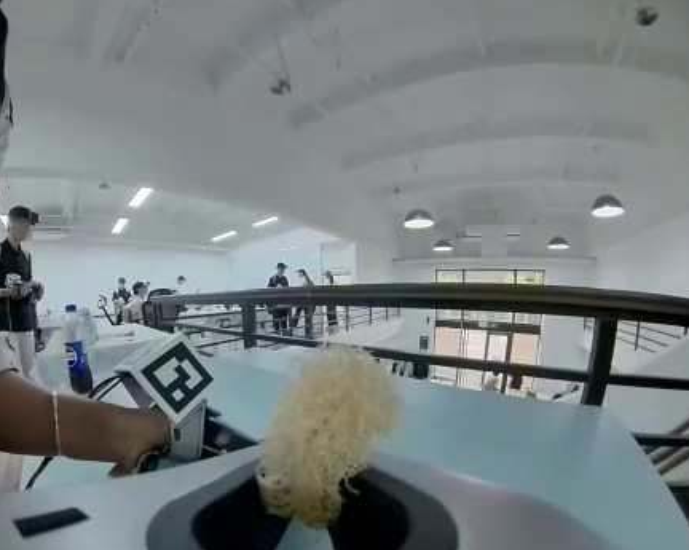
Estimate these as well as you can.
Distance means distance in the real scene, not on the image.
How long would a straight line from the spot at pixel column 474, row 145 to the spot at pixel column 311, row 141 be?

Roughly 2.76 m.

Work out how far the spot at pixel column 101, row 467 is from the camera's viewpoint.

Its depth is about 0.16 m.

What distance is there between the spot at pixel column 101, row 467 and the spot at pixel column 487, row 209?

They're about 6.94 m apart.

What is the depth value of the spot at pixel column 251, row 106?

I'd say 2.86 m.

